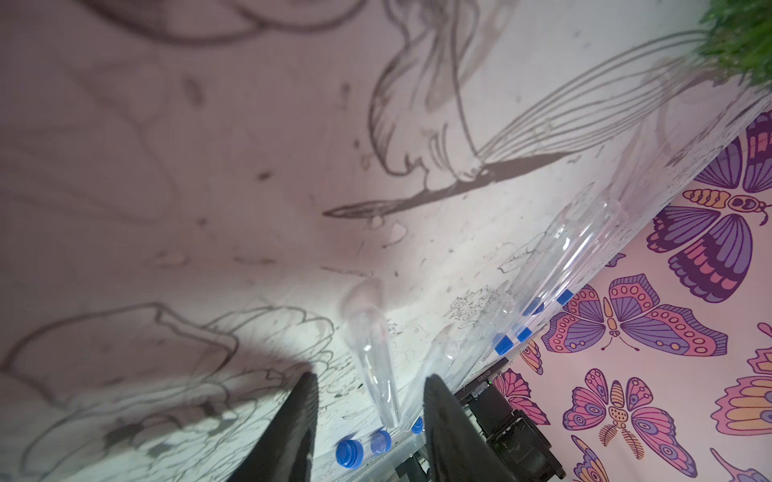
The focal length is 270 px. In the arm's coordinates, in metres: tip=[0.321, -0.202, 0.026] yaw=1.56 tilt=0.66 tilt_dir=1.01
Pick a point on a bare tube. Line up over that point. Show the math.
Bare tube: at (370, 346)
Spot straight below the gripper: (355, 357)
Offset right in the picture ≈ 0.006 m
Offset up in the picture ≈ 0.002 m
Picture right, in the arm's axes = (cos(yaw), sin(yaw)) = (cos(1.56), sin(1.56)) = (0.011, 1.000)
Picture up, in the arm's axes = (-sin(yaw), cos(yaw)) = (-1.000, 0.011)
Move = offset right × picture right + offset up × picture up = 0.006 × (0.011, 1.000) + 0.002 × (-1.000, 0.011) = (-0.002, 0.006) m
New position = tip + move = (0.321, -0.202) + (-0.002, 0.006) = (0.319, -0.196) m
Distance to move = √((-0.002)² + 0.006²) = 0.006 m
Lined up before moving (within 0.02 m)? 0.006 < 0.02, so yes
